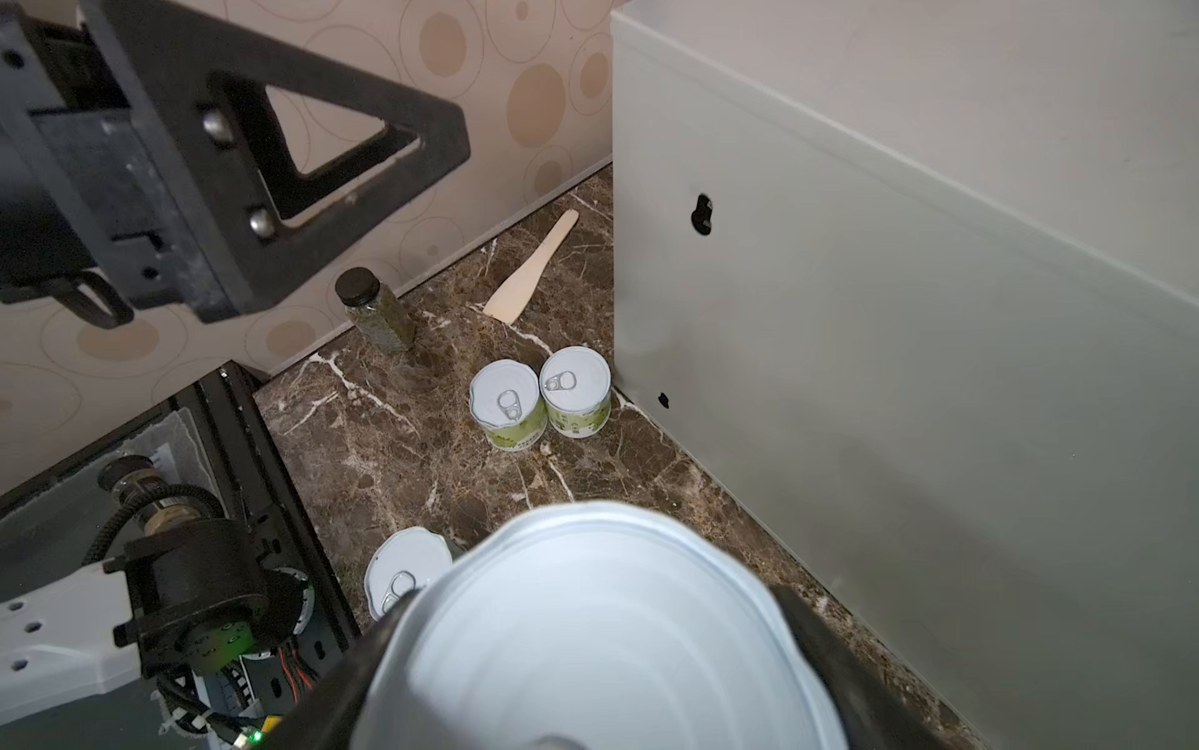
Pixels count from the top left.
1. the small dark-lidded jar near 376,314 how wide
52 mm.
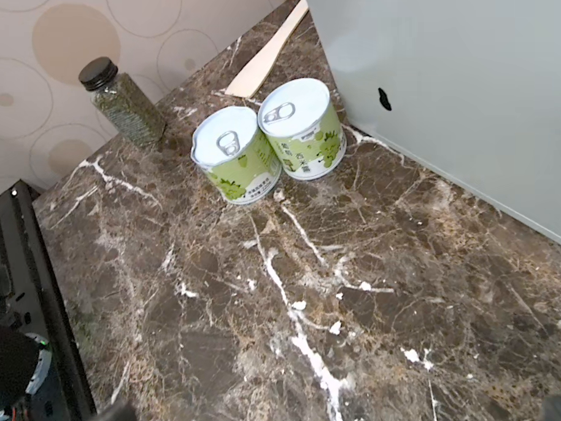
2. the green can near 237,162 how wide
67 mm.
